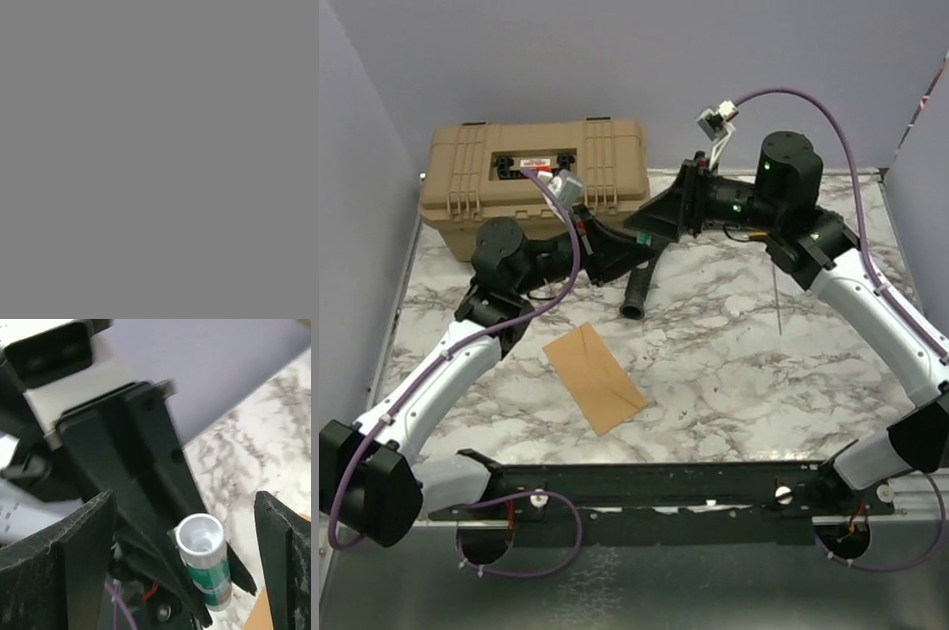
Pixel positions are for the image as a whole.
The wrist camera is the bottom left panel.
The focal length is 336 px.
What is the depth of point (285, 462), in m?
0.608
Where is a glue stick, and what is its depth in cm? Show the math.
Position in the image: (208, 568)
Edges: (186, 567), (228, 556)
Span in the image = sqrt((228 - 186)^2 + (567 - 556)^2) = 43 px
True span ≈ 1.9 cm
Depth = focal length * true span / span in the image = 336 * 1.9 / 43 = 14.8 cm
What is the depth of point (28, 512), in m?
0.491
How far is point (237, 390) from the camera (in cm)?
78.8
